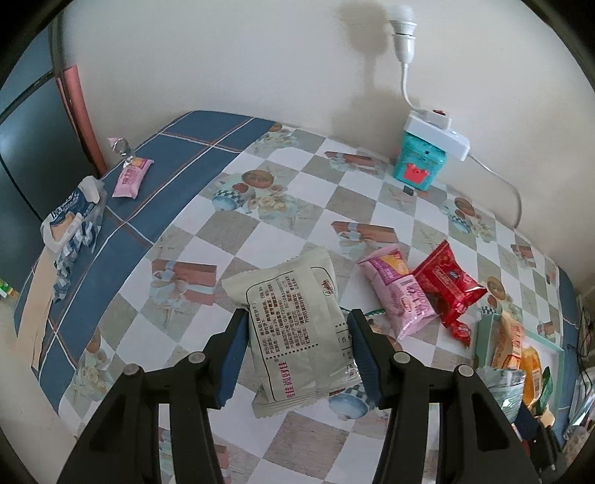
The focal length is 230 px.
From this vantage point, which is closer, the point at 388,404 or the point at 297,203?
the point at 388,404

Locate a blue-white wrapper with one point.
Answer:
[73, 220]

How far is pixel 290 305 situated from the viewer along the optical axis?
115mm

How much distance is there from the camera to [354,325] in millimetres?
104

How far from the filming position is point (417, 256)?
28.8 cm

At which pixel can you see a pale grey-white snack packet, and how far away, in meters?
(293,328), 0.109 meters

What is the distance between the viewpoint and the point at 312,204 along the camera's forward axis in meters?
0.322

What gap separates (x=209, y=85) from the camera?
0.427 m

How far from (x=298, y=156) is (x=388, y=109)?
19.6cm

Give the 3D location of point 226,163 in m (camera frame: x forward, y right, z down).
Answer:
(0.364, -0.123, -0.162)

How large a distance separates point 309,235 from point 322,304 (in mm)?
184

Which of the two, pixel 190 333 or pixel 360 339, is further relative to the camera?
pixel 190 333

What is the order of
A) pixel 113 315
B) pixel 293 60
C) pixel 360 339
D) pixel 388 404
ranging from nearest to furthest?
1. pixel 388 404
2. pixel 360 339
3. pixel 113 315
4. pixel 293 60

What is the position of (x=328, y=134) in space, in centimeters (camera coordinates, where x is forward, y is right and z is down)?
(43.2, 6.8, -25.5)

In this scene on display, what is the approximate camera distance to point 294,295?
11.8cm

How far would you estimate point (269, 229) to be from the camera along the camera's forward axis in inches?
11.58

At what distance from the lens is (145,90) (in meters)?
0.486

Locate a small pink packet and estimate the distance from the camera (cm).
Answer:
(132,177), 30.1 cm

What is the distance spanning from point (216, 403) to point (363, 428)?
0.641ft

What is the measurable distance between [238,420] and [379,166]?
1.463ft
